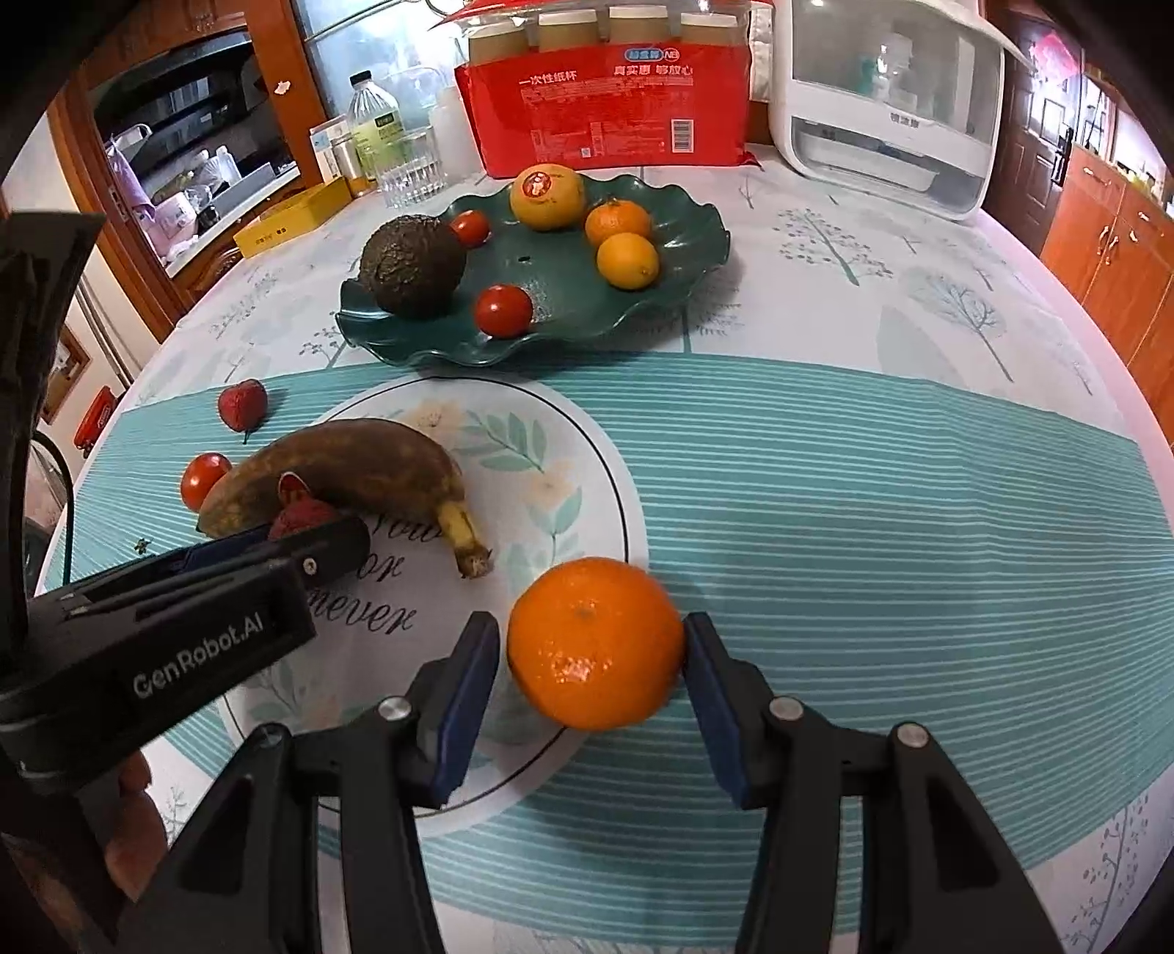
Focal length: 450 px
Rotate the picture 90 degrees clockwise: which edge, top or bottom, is the brown banana now closer to?
top
If the camera pans right, does the brown banana leave the frame later or earlier than whatever is at the centre right now?
earlier
If a ripple spread out evenly in all directions from the camera, which object would it pass first, the orange at (596, 634) or the brown banana?
the orange
Using the usual image convention with the origin at the top-left corner, which has a smaller row index: the cherry tomato at (503, 310) or the orange at (596, 634)?
the cherry tomato
